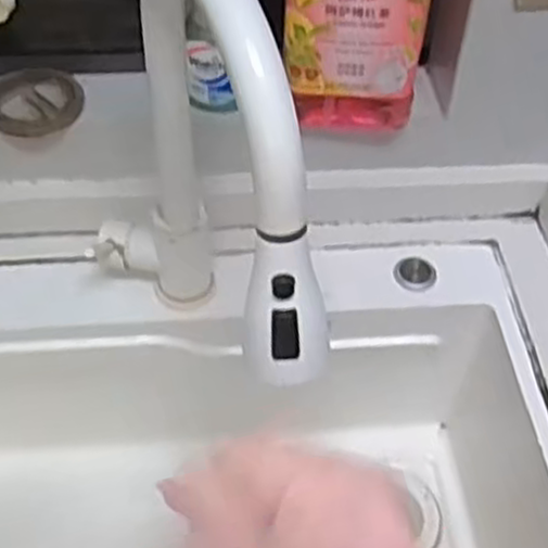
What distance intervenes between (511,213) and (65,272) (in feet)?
1.433

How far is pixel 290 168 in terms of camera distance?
1.382ft

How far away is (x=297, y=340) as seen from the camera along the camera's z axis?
47.2 centimetres

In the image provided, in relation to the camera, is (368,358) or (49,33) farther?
(368,358)

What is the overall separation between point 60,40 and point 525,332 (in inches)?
19.54

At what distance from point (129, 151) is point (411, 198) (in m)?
0.284

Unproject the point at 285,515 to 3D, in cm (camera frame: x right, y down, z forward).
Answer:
(0.6, 10.8, 37.5)

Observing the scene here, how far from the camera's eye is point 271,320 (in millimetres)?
463

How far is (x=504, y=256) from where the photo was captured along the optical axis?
2.609ft

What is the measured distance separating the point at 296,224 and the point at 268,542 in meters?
0.160

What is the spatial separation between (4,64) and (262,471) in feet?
1.777

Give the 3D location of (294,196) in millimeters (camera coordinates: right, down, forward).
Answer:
(11, -40, 429)

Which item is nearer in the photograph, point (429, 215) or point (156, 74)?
point (156, 74)

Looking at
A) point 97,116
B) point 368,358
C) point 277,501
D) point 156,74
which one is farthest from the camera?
point 368,358

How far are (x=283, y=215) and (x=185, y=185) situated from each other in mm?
229

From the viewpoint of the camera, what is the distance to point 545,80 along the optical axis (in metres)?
0.771

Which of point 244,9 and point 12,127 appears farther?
point 12,127

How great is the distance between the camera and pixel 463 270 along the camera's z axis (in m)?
0.787

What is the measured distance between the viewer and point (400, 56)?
2.186 feet

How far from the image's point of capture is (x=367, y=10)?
63.2 cm

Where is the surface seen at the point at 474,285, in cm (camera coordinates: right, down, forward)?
(18.8, 1.1, 77.6)

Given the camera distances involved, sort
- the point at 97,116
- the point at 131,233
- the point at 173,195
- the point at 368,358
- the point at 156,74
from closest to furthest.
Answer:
the point at 156,74
the point at 173,195
the point at 131,233
the point at 97,116
the point at 368,358

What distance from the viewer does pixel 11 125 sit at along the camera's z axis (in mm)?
701
